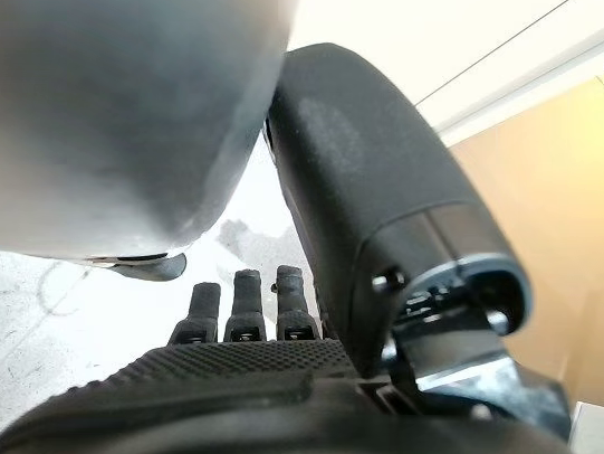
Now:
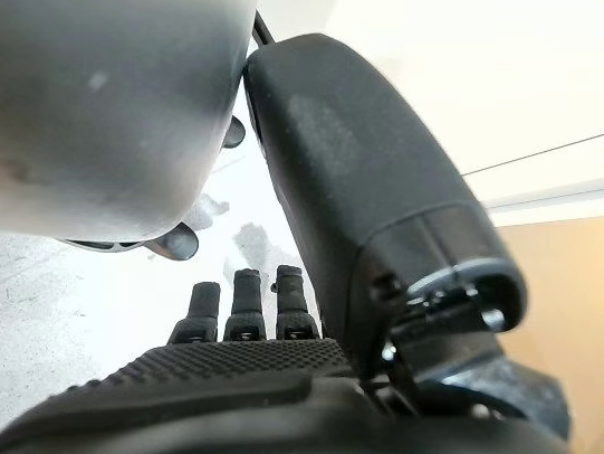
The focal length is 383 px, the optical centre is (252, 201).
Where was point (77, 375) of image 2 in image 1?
hidden
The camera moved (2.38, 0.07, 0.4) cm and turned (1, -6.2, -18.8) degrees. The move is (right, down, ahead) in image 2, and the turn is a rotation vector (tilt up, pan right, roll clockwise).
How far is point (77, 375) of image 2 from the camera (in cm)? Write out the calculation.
Same point in image 1: hidden, so can't triangulate
Depth by eye ≈ 61.6 cm
